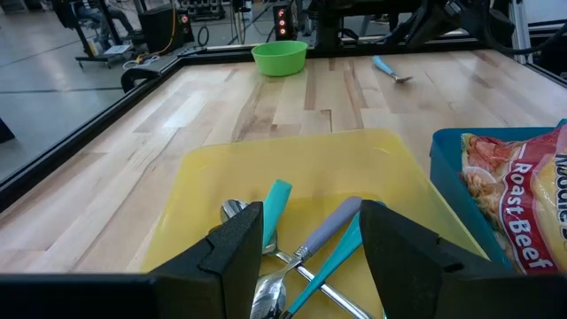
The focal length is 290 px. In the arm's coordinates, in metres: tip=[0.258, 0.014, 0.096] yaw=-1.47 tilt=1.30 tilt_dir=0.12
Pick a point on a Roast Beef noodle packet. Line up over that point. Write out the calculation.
Roast Beef noodle packet: pixel (515, 171)
Where the gripper would land: below the image
Error right in the image: about 0.130 m
Error up in the image: about 0.063 m
Image right, in the arm's axes = (cos(yaw), sin(yaw)) = (cos(-1.47), sin(-1.47)) = (0.101, -0.995)
Image up, in the arm's axes = (-sin(yaw), cos(yaw)) = (0.995, 0.101)
Move = error right * image right + error up * image up = 0.130 * (0.101, -0.995) + 0.063 * (0.995, 0.101) = (0.076, -0.123) m
New position = tip + move = (0.258, 0.014) + (0.076, -0.123) = (0.334, -0.109) m
Length of the move = sqrt(0.076^2 + (-0.123)^2) = 0.145 m
Lined up already (within 0.02 m)? 0.145 >= 0.02, so no
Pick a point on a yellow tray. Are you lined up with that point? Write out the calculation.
Yellow tray: pixel (339, 165)
Where the gripper would land: below the image
Error right in the image: about 0.033 m
Error up in the image: about 0.137 m
Image right, in the arm's axes = (cos(yaw), sin(yaw)) = (cos(-1.47), sin(-1.47)) = (0.101, -0.995)
Image up, in the arm's axes = (-sin(yaw), cos(yaw)) = (0.995, 0.101)
Move = error right * image right + error up * image up = 0.033 * (0.101, -0.995) + 0.137 * (0.995, 0.101) = (0.140, -0.019) m
New position = tip + move = (0.258, 0.014) + (0.140, -0.019) = (0.398, -0.005) m
Length of the move = sqrt(0.140^2 + (-0.019)^2) = 0.141 m
Lined up (within 0.02 m)? 0.141 >= 0.02, so no
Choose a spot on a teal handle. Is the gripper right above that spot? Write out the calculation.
Teal handle: pixel (270, 213)
Where the gripper would land: below the image
Error right in the image: about -0.030 m
Error up in the image: about 0.088 m
Image right, in the arm's axes = (cos(yaw), sin(yaw)) = (cos(-1.47), sin(-1.47)) = (0.101, -0.995)
Image up, in the arm's axes = (-sin(yaw), cos(yaw)) = (0.995, 0.101)
Move = error right * image right + error up * image up = -0.030 * (0.101, -0.995) + 0.088 * (0.995, 0.101) = (0.085, 0.039) m
New position = tip + move = (0.258, 0.014) + (0.085, 0.039) = (0.343, 0.053) m
Length of the move = sqrt(0.085^2 + 0.039^2) = 0.094 m
Lined up (within 0.02 m)? 0.094 >= 0.02, so no
